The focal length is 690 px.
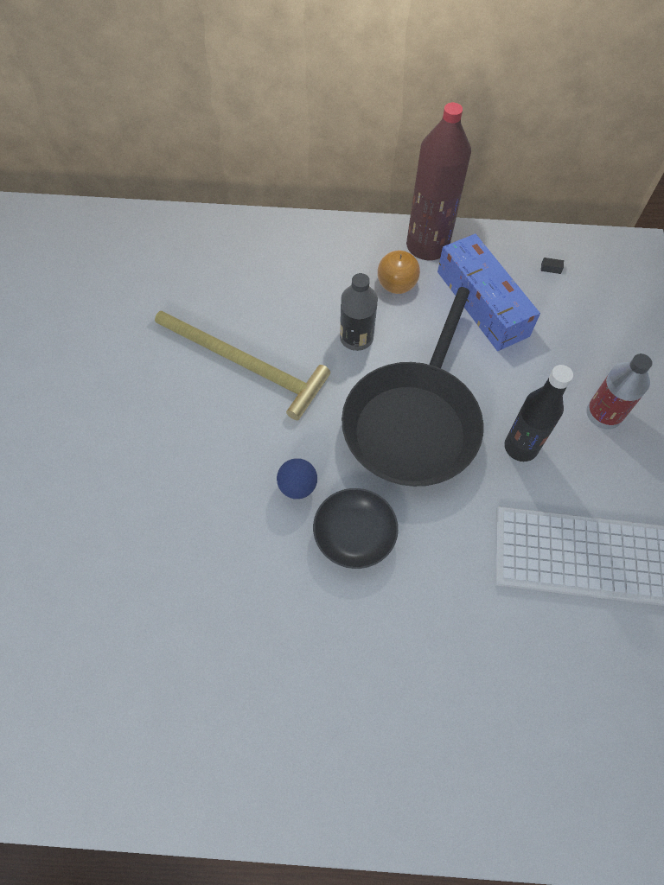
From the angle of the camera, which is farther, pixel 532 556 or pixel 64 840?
pixel 532 556

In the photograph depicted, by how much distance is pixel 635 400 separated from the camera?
1.128 meters

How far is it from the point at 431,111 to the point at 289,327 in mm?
530

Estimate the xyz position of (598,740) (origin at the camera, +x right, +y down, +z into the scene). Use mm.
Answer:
(380, 424, 983)

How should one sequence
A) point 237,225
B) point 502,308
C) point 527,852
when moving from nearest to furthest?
point 527,852, point 502,308, point 237,225

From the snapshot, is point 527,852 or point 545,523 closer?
point 527,852

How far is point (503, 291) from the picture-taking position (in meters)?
1.260

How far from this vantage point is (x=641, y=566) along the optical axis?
3.554 feet

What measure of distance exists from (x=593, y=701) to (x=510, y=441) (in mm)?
418

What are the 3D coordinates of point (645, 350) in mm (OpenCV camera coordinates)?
(586, -172, 1292)

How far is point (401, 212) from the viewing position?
5.311 feet

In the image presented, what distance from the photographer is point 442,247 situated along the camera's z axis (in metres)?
1.361

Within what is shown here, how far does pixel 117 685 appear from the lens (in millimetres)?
1010

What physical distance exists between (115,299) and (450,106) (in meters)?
0.700

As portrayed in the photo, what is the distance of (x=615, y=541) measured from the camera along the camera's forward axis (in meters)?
1.102

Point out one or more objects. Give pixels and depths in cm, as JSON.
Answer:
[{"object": "bottle", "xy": [620, 392], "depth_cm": 111.8}]

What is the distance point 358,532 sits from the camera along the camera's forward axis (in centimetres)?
111.7

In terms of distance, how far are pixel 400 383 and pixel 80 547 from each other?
23.93 inches
